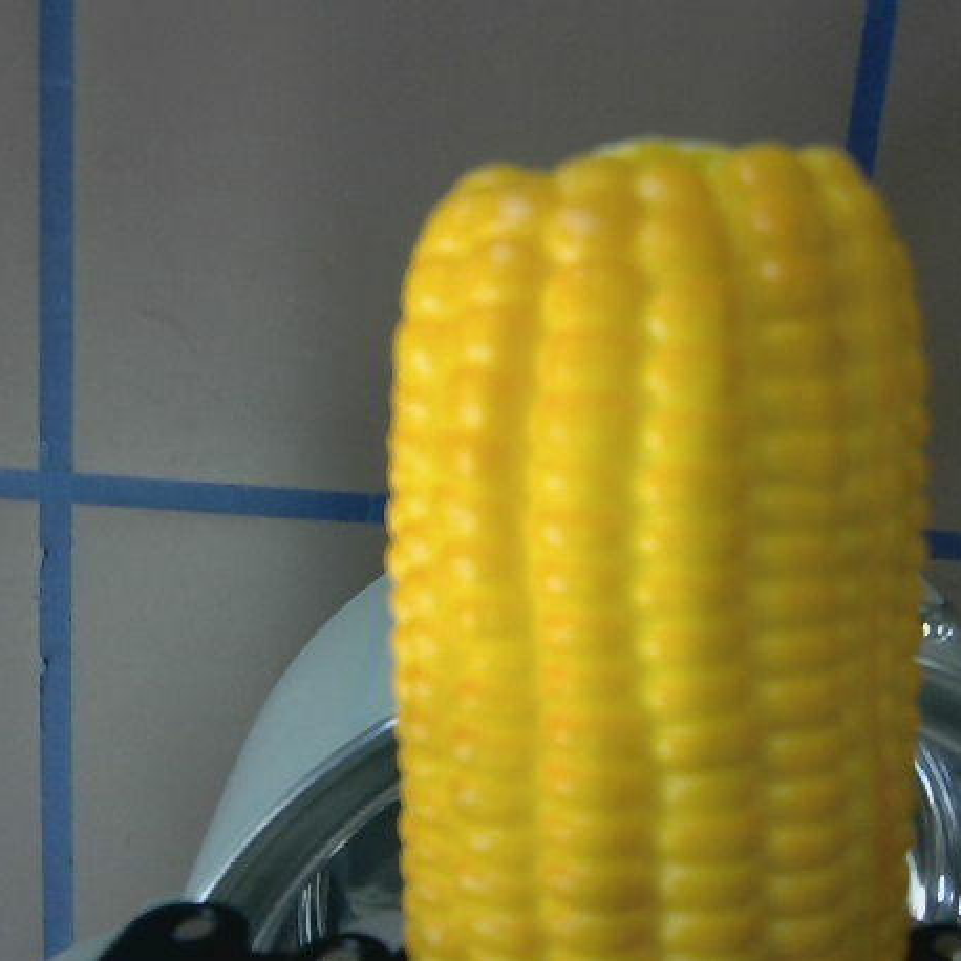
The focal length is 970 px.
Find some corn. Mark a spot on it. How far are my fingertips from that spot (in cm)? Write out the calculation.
Where the fingertips would meet: pixel (613, 855), depth ≈ 16.0 cm
Corn: pixel (655, 439), depth ≈ 7.9 cm
Ahead = object depth − fingertip depth = 7.9 − 16.0 = -8.1 cm
Right of the fingertips ≈ -0.3 cm
Down from the fingertips ≈ -6.4 cm
Straight-line distance = √(ahead² + right² + down²) = √((-8.1)² + (-0.3)² + (-6.4)²) = 10.3 cm
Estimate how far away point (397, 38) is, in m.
0.288
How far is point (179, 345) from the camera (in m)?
0.300
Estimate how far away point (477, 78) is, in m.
0.292
